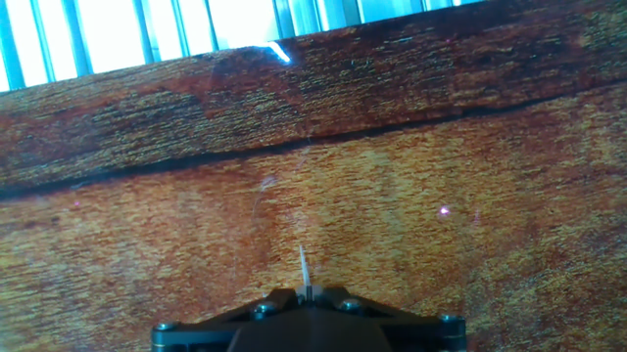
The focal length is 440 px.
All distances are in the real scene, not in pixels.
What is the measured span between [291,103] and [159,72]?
79mm

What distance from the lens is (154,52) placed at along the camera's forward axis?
0.262m

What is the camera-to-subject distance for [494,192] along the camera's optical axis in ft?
0.885

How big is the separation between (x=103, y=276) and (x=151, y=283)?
28 mm

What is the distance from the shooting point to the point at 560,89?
0.882 ft

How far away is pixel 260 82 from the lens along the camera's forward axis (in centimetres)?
26.3

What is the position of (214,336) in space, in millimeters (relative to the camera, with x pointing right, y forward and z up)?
(-26, 113, -42)

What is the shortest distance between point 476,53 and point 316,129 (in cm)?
10.6

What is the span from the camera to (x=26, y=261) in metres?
0.262

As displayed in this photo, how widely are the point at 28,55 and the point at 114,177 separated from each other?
8.7cm

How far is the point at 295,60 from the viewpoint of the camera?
0.263 m

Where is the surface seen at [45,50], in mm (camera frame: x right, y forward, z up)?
(-158, 260, 71)

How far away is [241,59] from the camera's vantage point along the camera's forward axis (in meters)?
0.262

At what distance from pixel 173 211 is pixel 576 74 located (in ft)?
0.840

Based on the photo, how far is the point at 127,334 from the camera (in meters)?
0.266

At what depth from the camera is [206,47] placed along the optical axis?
0.863 feet

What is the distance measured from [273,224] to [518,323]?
16.2 cm

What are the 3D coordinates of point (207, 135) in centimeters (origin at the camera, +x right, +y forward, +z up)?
(-6.5, 26.3, 2.2)
